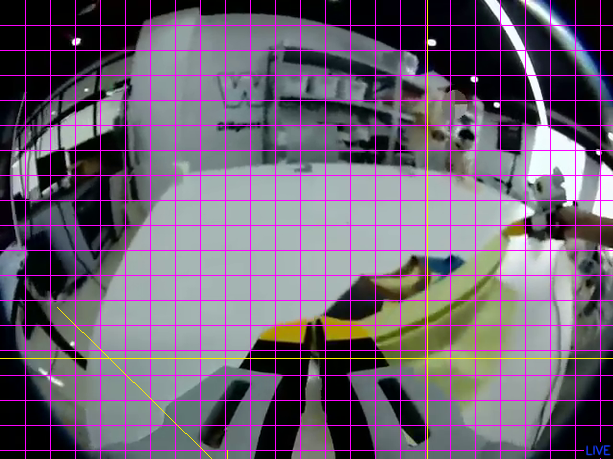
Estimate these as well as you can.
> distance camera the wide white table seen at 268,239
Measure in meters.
0.37 m
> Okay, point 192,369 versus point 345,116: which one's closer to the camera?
point 192,369
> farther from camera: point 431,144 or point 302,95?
point 302,95
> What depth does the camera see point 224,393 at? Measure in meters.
0.04 m
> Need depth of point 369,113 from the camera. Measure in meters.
2.67 m
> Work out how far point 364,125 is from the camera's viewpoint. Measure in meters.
2.50 m
